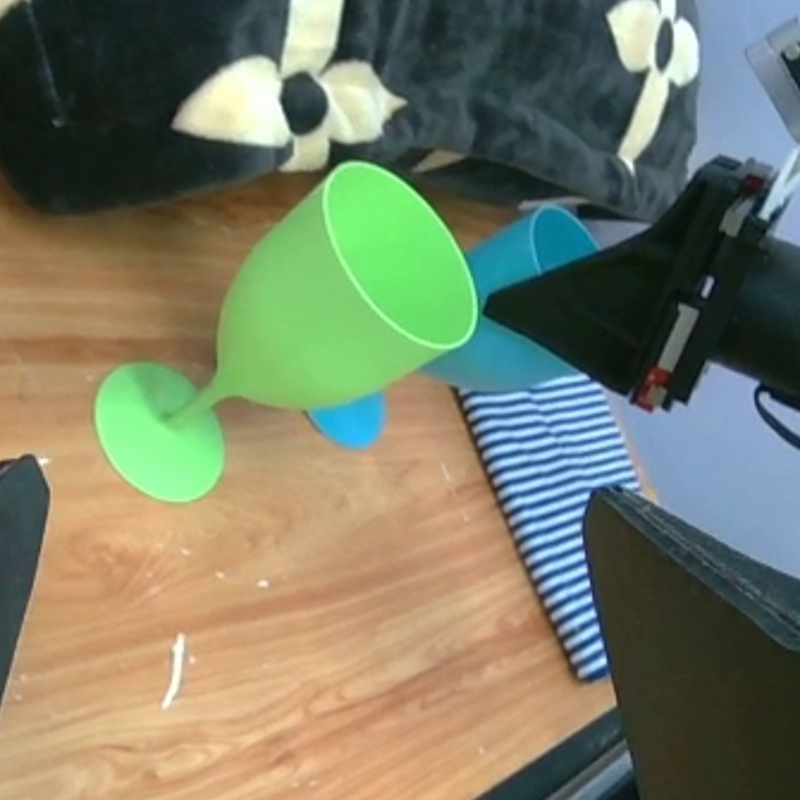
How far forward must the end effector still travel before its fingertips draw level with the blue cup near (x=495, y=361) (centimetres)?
22.3
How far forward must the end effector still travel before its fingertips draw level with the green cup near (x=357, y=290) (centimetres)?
14.9
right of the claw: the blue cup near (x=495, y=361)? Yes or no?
yes
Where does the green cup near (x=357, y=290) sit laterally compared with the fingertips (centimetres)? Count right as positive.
1.2
